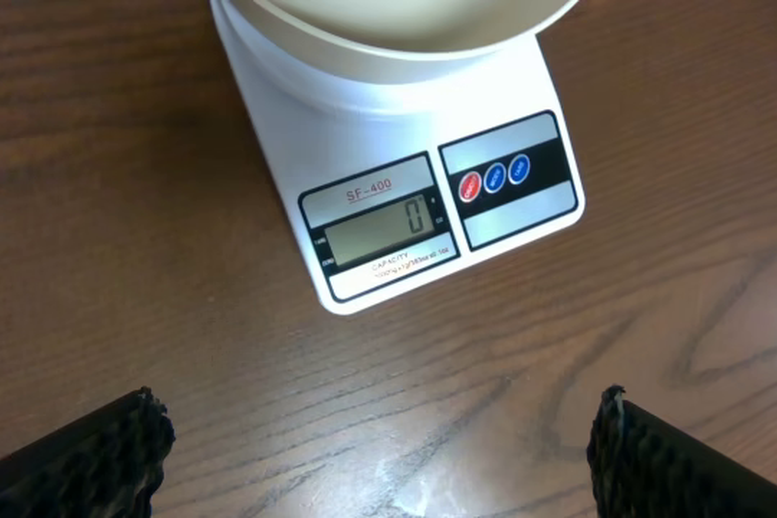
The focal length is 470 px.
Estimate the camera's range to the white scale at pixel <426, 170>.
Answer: 22.8 centimeters
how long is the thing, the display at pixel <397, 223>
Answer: 5.0 centimeters
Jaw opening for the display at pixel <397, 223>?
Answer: 1.9 centimeters
